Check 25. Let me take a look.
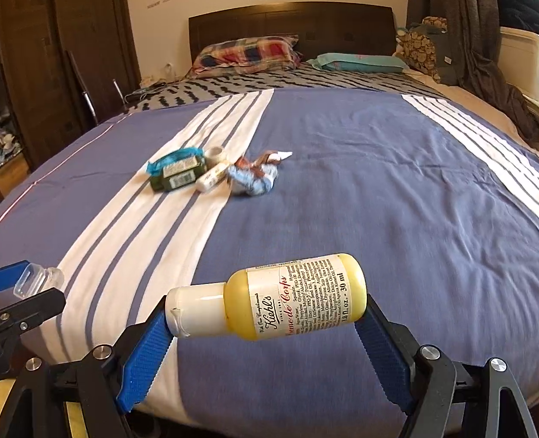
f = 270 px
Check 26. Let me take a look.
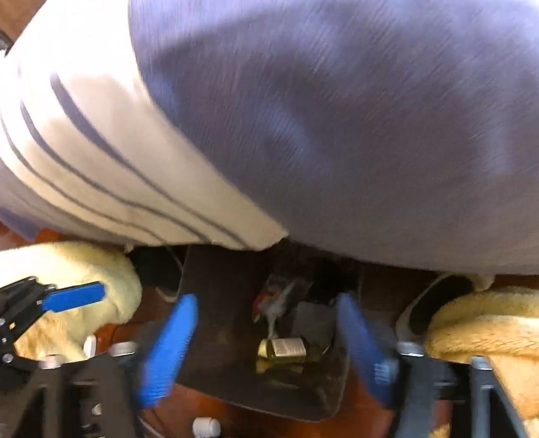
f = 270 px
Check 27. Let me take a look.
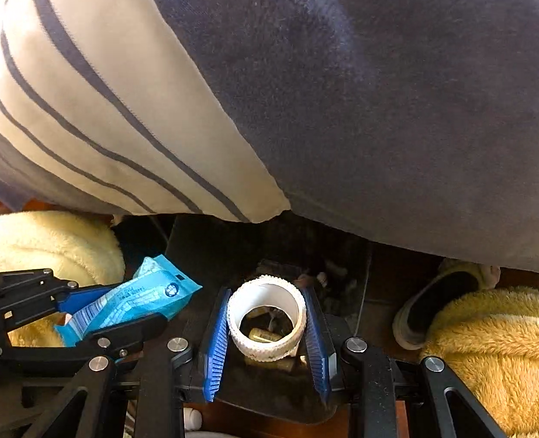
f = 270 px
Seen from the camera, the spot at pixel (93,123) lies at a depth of 10.8 cm.
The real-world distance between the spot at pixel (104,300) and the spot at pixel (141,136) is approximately 9.7 cm.
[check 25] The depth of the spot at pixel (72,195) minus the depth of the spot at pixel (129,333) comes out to 32.6 cm.
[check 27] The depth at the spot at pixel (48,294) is 11.9 cm.
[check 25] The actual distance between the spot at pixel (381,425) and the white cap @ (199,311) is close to 16.8 cm.
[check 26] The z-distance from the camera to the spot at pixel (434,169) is 7.6 cm.
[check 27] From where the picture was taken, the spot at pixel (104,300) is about 13.1 cm away.
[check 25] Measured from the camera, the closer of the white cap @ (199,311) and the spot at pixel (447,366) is the spot at pixel (447,366).
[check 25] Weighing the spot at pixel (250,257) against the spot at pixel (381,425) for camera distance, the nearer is the spot at pixel (381,425).
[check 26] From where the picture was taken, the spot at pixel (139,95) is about 7.5 cm away.
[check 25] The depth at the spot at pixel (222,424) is 16.3 cm.
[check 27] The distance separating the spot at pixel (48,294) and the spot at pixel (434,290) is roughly 45.3 cm.
